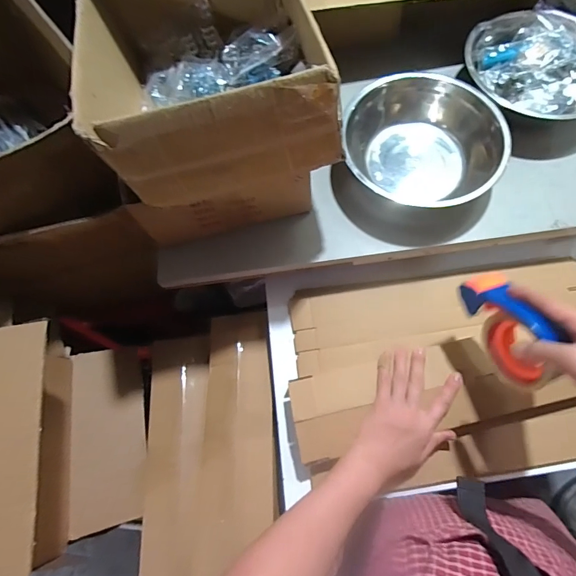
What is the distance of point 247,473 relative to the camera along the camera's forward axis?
581 millimetres

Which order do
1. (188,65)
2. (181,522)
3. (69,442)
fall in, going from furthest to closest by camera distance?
(69,442) → (181,522) → (188,65)

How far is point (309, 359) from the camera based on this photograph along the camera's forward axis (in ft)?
1.939

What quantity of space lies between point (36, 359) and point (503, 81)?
801 millimetres

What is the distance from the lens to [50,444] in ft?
2.093

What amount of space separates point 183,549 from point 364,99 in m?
0.713

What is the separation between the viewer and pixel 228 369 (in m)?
0.649

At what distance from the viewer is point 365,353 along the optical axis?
561 mm

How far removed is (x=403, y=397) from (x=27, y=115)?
0.772m

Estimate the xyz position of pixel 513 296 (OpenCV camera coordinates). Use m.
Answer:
(0.260, 0.010, 0.399)

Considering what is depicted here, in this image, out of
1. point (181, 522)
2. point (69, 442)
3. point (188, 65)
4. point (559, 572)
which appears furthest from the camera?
point (69, 442)

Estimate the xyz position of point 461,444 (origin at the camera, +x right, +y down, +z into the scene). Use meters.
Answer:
(0.255, 0.228, 0.523)

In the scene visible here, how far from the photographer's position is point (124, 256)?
76.9 cm

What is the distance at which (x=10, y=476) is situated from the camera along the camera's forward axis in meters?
0.465

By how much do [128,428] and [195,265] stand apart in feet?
1.196

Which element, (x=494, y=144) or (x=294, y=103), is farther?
(x=494, y=144)

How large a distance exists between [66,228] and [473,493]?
2.250 ft

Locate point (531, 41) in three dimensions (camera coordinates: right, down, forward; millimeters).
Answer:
(414, -419, 565)

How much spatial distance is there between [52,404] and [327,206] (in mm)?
555

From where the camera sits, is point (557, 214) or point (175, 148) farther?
point (557, 214)

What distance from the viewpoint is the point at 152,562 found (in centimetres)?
58.7

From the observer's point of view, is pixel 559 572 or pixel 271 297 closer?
pixel 559 572

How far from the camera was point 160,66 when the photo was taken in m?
0.541
